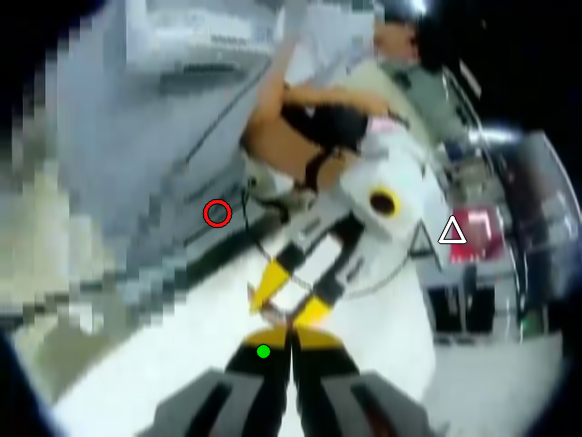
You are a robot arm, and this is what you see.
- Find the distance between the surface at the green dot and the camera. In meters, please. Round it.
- around 0.08 m
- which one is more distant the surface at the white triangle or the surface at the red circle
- the surface at the white triangle
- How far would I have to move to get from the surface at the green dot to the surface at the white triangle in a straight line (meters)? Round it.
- around 0.78 m
